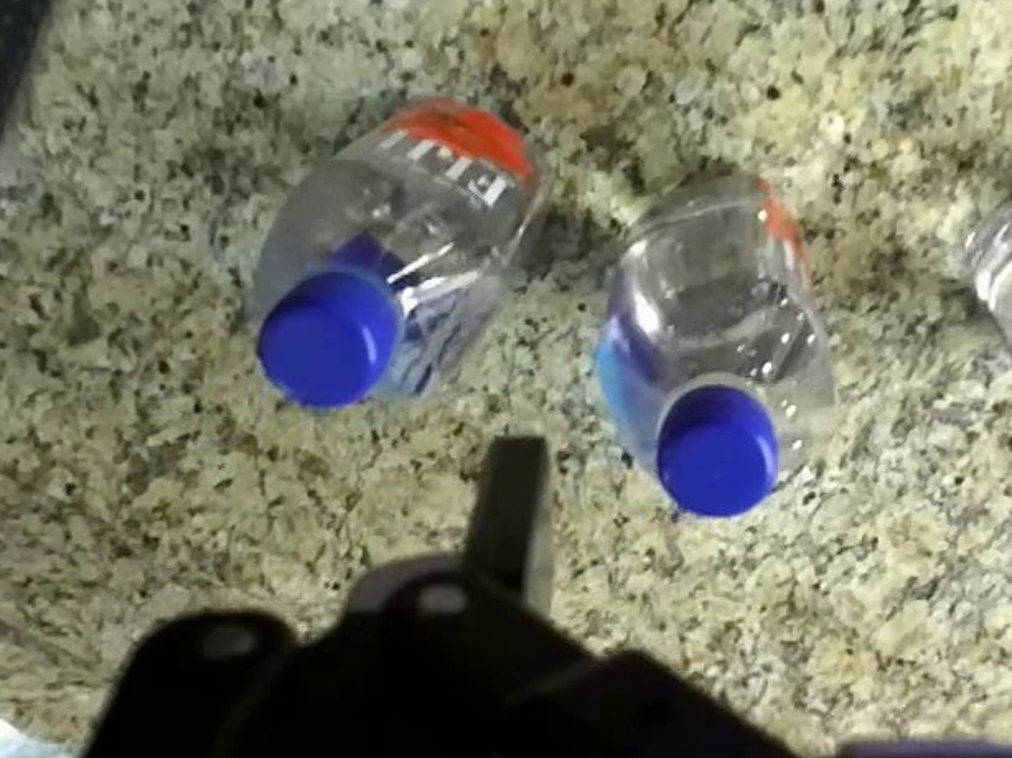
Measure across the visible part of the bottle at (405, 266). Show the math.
Real span ≈ 6.4 cm
Edge pixels: (292, 191), (488, 322)
Span in pixels = √((488 − 292)² + (322 − 191)²) = 236 px
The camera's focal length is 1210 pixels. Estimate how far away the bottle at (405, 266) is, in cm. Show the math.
Distance = focal length × real span / span in pixels = 1210 × 6.4 / 236 = 32.8 cm
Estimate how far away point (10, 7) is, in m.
1.297
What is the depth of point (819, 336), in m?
0.341
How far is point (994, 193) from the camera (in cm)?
44.9
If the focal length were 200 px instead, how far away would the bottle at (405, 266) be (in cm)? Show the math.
Distance = focal length × real span / span in pixels = 200 × 6.4 / 236 = 5.4 cm
